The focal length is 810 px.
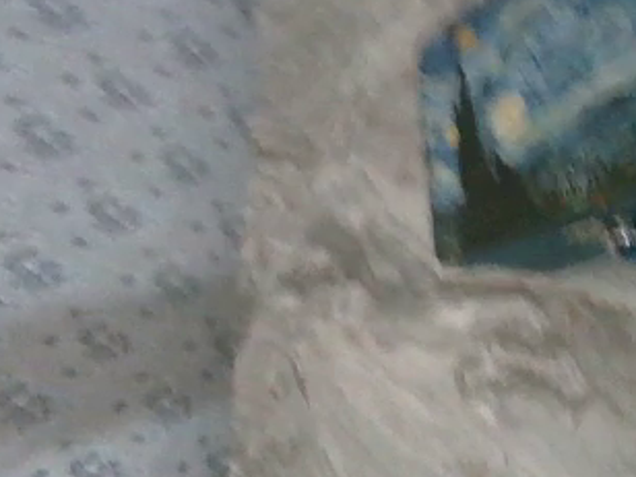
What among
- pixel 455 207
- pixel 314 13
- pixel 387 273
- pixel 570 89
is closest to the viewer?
pixel 570 89

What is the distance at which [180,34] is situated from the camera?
82.6cm

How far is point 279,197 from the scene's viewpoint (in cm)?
70.6

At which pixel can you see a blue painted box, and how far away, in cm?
(624, 69), 32.1 cm

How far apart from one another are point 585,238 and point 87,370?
523 mm

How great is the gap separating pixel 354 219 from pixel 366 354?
102 mm

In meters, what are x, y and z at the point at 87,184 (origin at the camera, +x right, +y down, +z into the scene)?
(-0.205, -0.047, 0.763)

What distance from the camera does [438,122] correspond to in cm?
41.8

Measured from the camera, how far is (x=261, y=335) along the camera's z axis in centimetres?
70.7

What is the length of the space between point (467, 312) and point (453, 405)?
5.9 cm

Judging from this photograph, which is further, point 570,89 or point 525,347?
point 525,347

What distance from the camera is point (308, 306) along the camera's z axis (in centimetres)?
64.6

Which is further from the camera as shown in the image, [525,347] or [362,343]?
[362,343]

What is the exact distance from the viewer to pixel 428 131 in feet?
1.391

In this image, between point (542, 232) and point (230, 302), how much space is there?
0.516 meters

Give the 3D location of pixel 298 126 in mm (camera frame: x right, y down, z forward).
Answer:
(-15, -93, 692)

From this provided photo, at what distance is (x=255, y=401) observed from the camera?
2.298 feet

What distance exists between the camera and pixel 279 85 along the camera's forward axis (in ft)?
2.393
